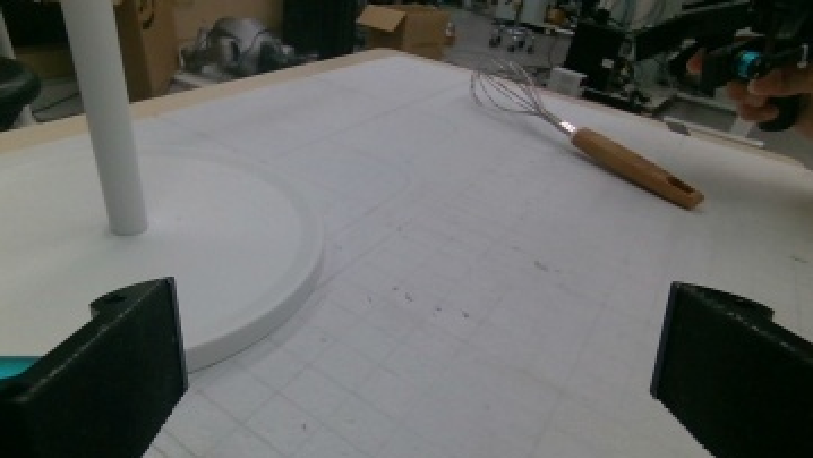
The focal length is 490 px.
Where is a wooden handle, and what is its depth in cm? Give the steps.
Position in the image: (617, 157)
Endpoints: (573, 134), (698, 202)
Apparent span = sqrt((698 - 573)**2 + (202 - 134)**2) = 142 px
Real span ~ 12.0 cm
Depth = focal length * real span / apparent span = 490 * 12.0 / 142 = 41.4 cm
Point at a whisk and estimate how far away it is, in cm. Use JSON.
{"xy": [503, 89], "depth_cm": 62.4}
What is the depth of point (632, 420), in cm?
20.7
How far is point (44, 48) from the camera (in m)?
2.078
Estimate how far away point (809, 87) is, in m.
0.357
